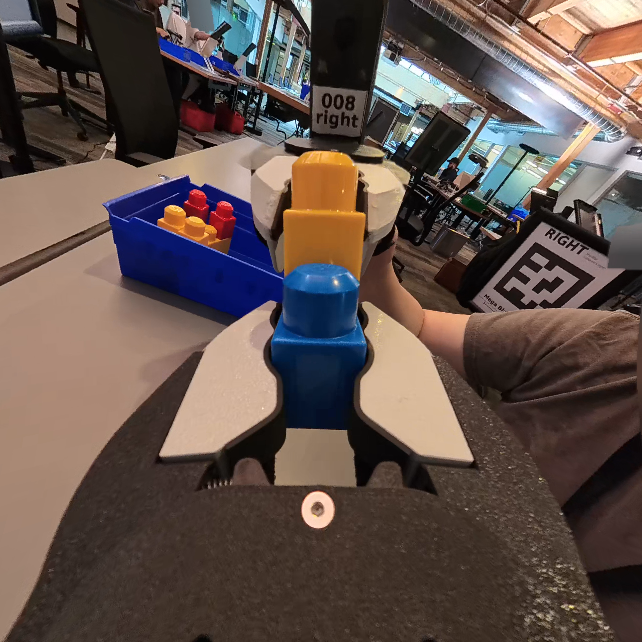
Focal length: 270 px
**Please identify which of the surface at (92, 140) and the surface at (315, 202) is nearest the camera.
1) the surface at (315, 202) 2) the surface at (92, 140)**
1

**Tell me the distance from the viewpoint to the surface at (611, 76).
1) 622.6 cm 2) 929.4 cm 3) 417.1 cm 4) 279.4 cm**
3

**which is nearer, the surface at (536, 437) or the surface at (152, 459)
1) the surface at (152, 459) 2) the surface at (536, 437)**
1

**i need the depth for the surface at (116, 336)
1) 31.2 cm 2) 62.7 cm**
1

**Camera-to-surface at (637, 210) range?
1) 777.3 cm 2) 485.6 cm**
2

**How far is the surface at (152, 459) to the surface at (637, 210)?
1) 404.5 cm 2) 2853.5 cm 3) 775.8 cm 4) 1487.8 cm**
3

